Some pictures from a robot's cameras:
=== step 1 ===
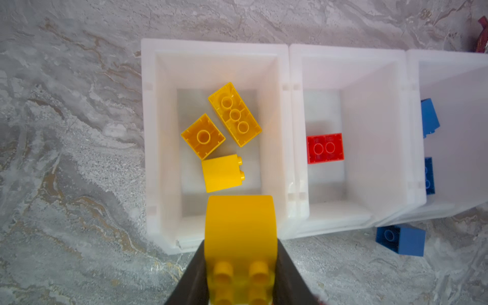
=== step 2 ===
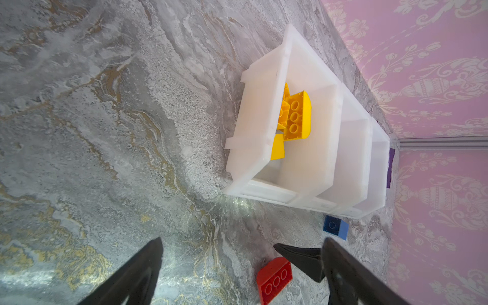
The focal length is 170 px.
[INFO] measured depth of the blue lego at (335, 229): 0.348 m
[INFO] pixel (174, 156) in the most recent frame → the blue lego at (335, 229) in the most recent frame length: 0.341 m
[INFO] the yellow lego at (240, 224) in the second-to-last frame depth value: 0.075 m
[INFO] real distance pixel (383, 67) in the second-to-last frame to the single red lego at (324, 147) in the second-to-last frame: 0.094 m
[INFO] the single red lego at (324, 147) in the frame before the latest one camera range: 0.211 m
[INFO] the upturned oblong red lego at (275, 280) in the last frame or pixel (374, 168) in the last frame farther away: Pixel (374, 168) in the last frame
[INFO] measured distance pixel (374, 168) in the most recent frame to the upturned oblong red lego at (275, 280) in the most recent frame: 0.311 m
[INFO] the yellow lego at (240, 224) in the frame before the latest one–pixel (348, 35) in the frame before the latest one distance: 0.296 m
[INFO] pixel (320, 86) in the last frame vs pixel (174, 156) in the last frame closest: Pixel (174, 156) in the last frame
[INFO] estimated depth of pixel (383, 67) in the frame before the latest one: 0.175 m
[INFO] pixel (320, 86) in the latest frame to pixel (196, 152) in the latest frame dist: 0.198 m
